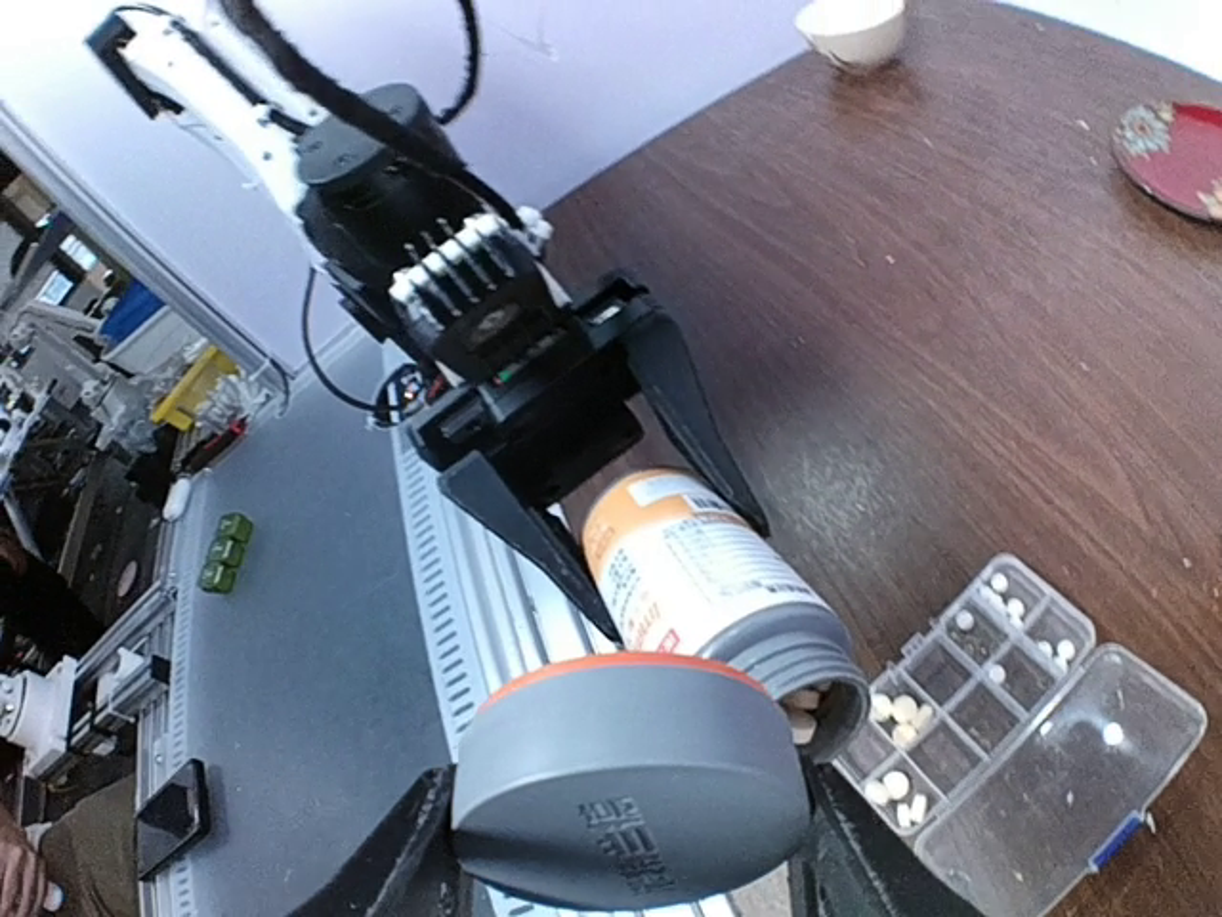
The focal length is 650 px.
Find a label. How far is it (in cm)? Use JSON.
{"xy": [680, 568], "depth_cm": 16.5}
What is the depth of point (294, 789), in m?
0.401
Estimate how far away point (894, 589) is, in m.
0.303
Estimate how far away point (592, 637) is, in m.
0.369
